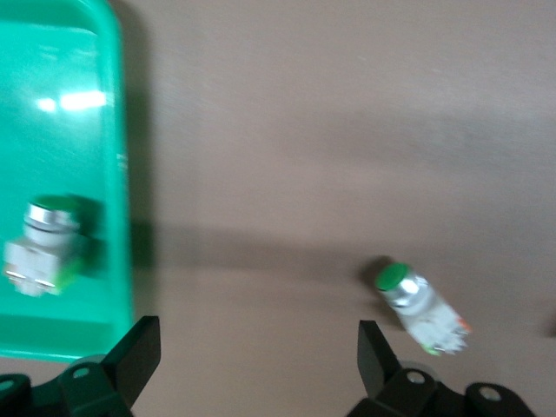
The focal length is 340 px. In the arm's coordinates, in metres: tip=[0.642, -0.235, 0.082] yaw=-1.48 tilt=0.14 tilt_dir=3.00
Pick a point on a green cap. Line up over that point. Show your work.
Green cap: at (46, 247)
Where the gripper would land: (270, 270)
Gap right in the picture ≈ -0.140 m
Gap up in the picture ≈ 0.032 m
Picture right, in the arm's axes = (cos(yaw), sin(yaw)) = (cos(-1.48), sin(-1.48)) = (0.091, -0.996)
Picture up, in the arm's axes = (-sin(yaw), cos(yaw)) = (0.996, 0.091)
Move = gap right * picture right + gap up * picture up = -0.140 * (0.091, -0.996) + 0.032 * (0.996, 0.091) = (0.019, 0.142) m
Target = tip + move = (0.642, -0.235) + (0.019, 0.142) = (0.661, -0.093) m
Length of the move = sqrt(0.019^2 + 0.142^2) = 0.143 m
Lined up before the move (within 0.02 m)? 0.143 >= 0.02, so no
